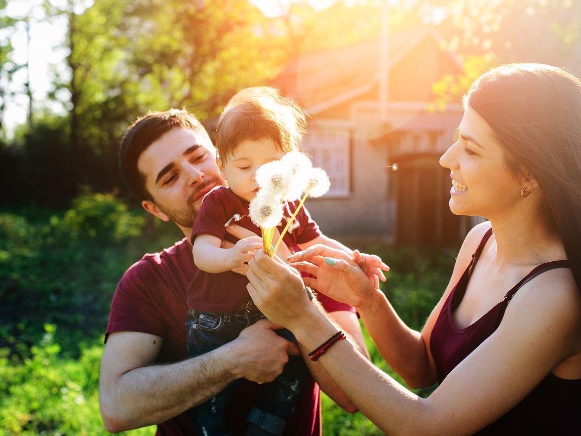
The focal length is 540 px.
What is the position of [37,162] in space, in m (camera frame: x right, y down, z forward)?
(-11.98, -2.65, 24.77)

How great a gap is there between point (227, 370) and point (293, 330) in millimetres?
351

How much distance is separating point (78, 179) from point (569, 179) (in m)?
25.0

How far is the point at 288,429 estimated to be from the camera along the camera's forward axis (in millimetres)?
2350

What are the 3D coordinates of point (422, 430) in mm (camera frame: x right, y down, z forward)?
(427, 694, 1798)

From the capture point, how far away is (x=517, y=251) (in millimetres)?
2144

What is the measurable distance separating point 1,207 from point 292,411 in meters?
25.8

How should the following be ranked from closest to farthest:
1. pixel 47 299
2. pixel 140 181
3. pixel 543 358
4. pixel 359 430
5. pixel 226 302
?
pixel 543 358 → pixel 226 302 → pixel 140 181 → pixel 359 430 → pixel 47 299

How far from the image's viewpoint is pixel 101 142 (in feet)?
80.8

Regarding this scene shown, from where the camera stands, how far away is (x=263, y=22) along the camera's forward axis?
2026 centimetres

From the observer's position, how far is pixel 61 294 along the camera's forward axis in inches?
381

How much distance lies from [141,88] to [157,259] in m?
25.4

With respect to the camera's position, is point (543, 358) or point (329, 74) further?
point (329, 74)

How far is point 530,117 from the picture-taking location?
196cm

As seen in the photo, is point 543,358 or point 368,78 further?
point 368,78

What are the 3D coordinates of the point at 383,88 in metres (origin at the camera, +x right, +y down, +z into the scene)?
(2.58, -3.63, 15.35)

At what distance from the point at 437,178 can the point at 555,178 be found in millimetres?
10744

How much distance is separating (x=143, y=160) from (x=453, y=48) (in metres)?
8.92

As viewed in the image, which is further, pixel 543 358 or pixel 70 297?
pixel 70 297

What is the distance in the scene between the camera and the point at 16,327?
26.1 ft

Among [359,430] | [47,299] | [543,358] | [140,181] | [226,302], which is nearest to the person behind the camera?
[543,358]

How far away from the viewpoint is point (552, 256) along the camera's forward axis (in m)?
2.04

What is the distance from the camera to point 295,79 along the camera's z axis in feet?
64.7
